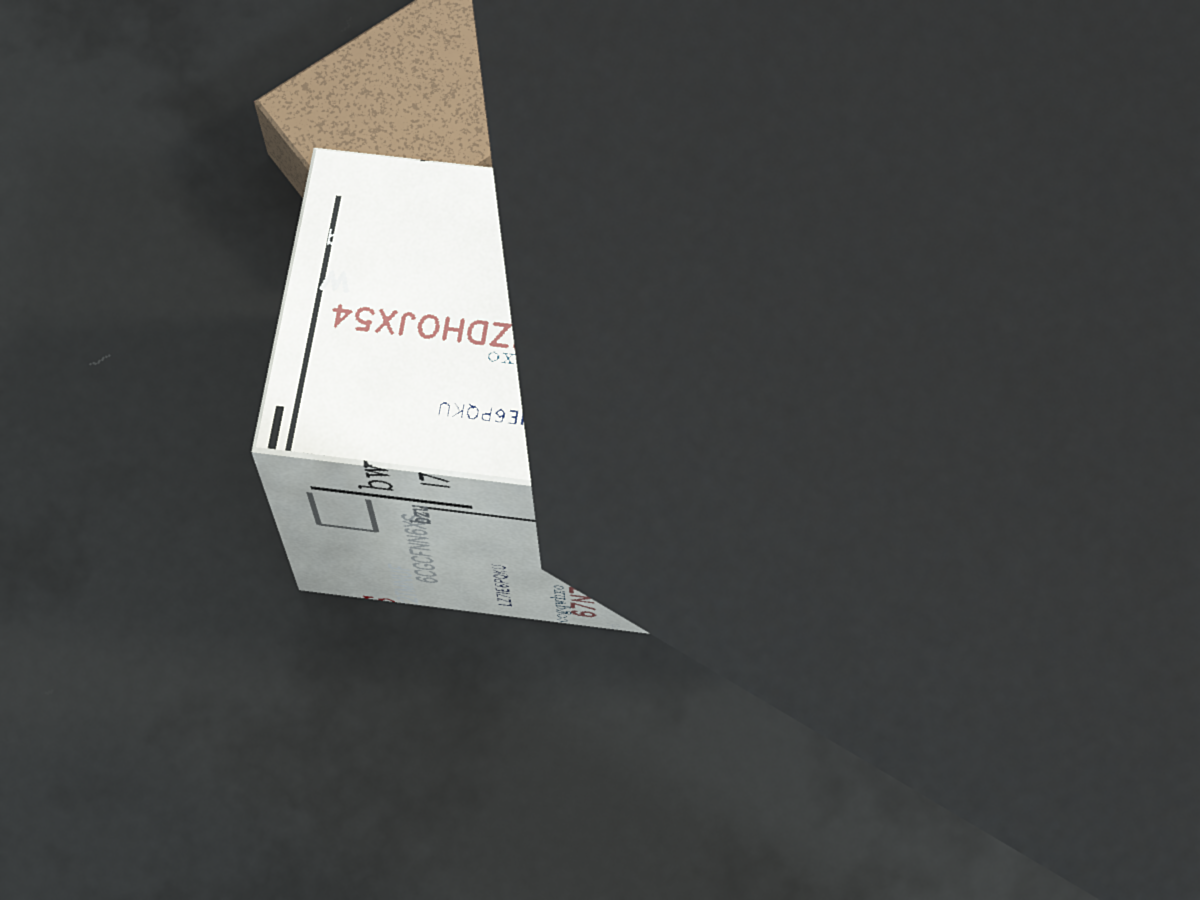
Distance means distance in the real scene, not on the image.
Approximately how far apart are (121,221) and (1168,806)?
31.0 cm

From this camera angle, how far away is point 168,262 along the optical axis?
2.120 feet

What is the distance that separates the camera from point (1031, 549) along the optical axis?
383 mm

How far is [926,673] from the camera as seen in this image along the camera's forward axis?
0.446 m

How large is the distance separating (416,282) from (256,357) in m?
0.090

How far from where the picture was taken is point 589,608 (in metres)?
0.599

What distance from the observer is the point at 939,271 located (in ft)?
1.086

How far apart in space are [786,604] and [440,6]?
232 millimetres

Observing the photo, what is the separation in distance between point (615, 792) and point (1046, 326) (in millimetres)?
285

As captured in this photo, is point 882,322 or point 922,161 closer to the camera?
point 922,161

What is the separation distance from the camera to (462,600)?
605 millimetres

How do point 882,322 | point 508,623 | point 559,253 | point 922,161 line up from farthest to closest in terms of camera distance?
point 508,623
point 559,253
point 882,322
point 922,161

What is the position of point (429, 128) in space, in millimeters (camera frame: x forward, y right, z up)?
(629, -37, 70)

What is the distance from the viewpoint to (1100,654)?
1.310ft

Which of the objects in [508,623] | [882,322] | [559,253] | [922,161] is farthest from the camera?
[508,623]

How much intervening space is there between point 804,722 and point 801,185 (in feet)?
0.615

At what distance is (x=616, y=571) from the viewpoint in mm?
493

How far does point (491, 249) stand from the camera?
1.836ft

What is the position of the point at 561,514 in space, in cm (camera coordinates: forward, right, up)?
(48.4, -0.6, -1.1)

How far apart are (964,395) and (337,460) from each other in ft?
0.693

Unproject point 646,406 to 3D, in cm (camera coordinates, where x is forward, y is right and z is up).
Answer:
(42.0, 0.7, 0.6)

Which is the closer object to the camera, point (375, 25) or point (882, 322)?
point (882, 322)
